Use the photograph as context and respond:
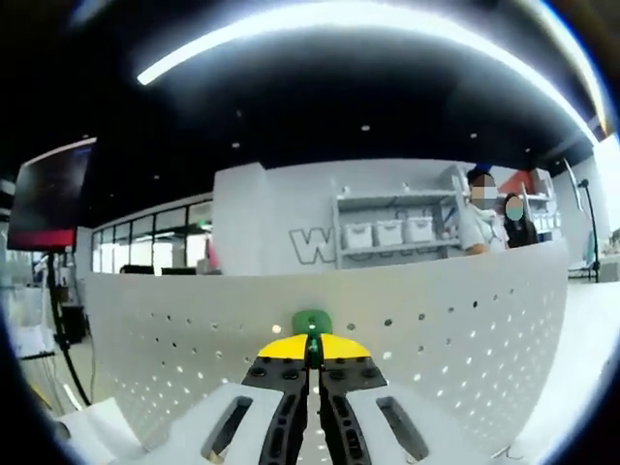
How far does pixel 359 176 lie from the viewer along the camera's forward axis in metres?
2.752

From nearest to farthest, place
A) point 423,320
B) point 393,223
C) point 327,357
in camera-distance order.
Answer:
point 327,357 → point 423,320 → point 393,223

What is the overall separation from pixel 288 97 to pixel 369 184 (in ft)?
5.198

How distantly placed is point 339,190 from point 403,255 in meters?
1.147

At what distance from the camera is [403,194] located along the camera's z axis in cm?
206.6

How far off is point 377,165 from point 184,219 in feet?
11.848

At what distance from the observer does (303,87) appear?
1694 millimetres

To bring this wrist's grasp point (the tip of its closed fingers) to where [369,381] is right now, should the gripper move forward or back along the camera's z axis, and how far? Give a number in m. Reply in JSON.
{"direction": "back", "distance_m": 0.067}

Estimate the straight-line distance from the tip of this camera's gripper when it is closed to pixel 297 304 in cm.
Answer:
2.6

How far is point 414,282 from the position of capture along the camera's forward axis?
12.7 cm

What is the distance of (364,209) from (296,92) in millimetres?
1618

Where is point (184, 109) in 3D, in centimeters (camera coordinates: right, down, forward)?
(-147.6, -148.4, 164.5)

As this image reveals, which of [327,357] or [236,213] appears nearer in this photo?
[327,357]

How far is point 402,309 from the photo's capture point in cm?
12.5

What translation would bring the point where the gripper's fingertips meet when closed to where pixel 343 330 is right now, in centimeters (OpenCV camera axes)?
(0.8, 0.6, 0.0)

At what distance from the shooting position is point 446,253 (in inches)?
92.48

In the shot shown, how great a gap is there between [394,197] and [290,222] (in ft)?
4.616

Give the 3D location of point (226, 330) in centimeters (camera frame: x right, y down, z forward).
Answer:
(-6.6, 6.8, 13.4)

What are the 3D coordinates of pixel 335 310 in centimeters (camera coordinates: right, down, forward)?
(1.4, 4.7, 13.0)

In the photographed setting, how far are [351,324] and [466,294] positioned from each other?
0.093 metres

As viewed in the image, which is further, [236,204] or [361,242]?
[236,204]

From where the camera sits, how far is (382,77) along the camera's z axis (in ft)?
4.962

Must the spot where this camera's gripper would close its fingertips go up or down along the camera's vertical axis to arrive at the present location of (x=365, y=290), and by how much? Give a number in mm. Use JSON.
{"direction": "up", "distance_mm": 22}

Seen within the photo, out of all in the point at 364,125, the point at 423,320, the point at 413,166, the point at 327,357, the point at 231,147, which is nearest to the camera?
the point at 327,357

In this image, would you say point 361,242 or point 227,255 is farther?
point 227,255

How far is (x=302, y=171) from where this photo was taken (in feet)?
9.405

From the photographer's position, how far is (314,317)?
0.403ft
